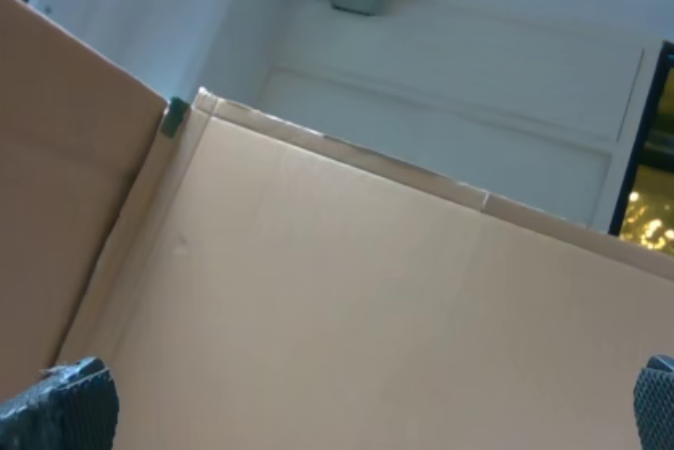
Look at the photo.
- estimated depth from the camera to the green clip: 34 inches
